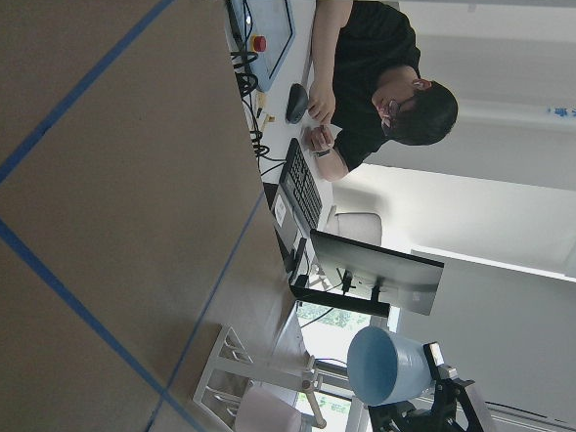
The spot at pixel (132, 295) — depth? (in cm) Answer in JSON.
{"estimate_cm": 52.4}
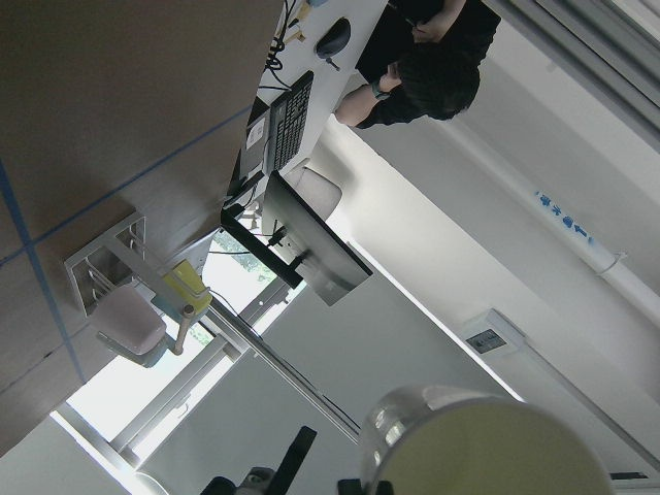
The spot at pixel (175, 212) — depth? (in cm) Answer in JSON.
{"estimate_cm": 86.7}
